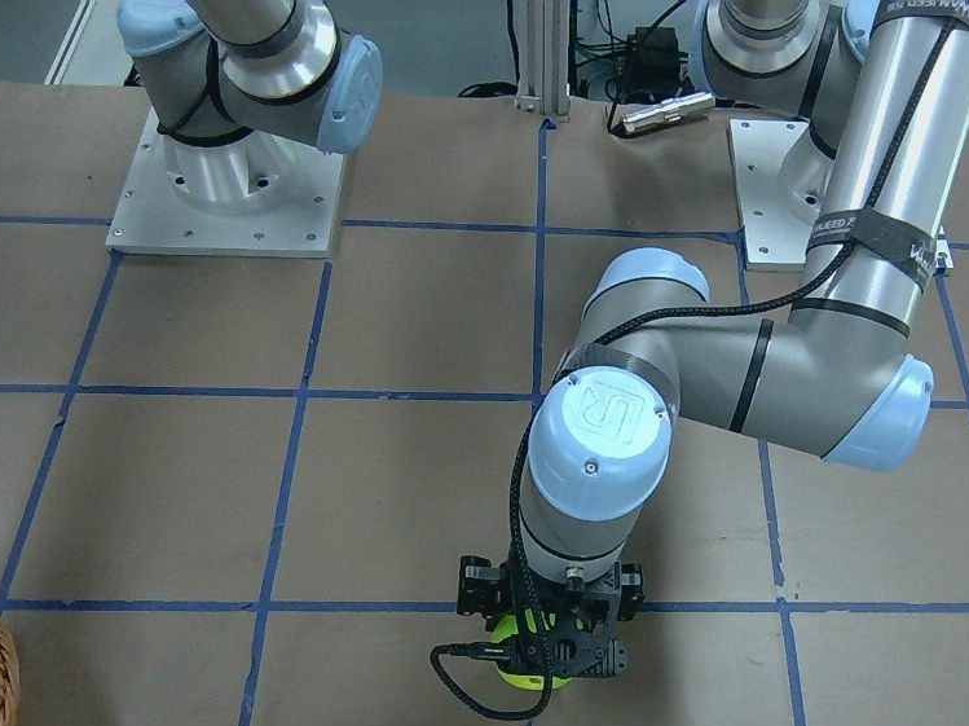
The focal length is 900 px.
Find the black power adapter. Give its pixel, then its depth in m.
(650, 57), 2.238 m
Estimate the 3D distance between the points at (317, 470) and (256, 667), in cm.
20.7
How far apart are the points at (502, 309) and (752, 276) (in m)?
0.300
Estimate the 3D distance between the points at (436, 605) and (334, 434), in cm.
22.5
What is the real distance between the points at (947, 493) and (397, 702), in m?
0.587
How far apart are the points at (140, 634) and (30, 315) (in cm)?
42.0
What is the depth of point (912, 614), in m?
0.867
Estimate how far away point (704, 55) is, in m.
0.972
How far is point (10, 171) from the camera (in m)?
1.096
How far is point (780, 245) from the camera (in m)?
1.081
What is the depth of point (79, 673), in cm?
80.3
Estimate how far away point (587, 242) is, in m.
1.089
